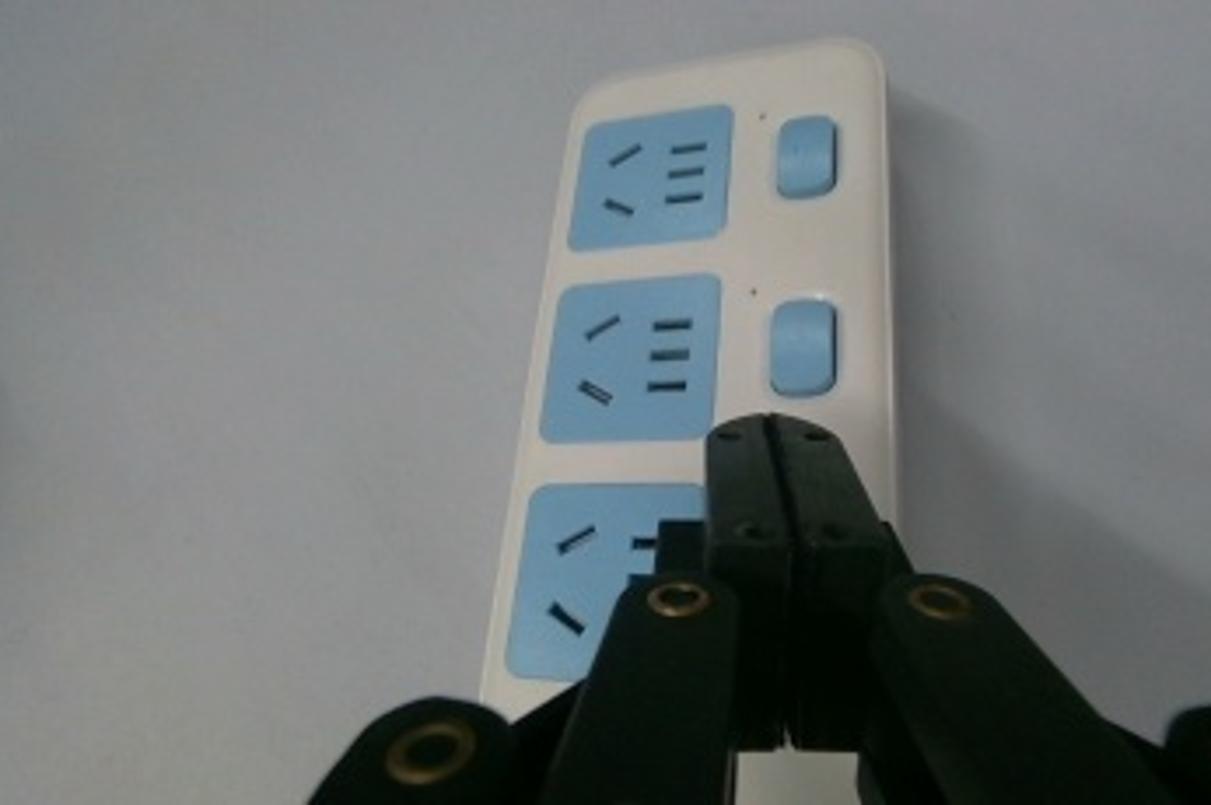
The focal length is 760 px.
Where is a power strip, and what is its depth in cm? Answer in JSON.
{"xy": [712, 323], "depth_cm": 14.3}
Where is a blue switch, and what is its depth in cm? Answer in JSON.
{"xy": [806, 323], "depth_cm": 13.6}
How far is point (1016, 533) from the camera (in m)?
0.14
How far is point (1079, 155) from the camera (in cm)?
16.7
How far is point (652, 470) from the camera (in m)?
0.14
